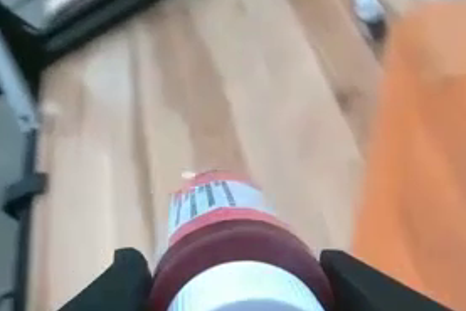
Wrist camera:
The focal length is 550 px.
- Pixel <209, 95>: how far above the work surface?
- 0.0 inches
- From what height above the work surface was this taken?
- 13.4 inches
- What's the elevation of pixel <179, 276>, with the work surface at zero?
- 10.7 inches
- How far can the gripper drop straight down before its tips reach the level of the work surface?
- 9.8 inches
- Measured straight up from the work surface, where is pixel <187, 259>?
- 10.7 inches
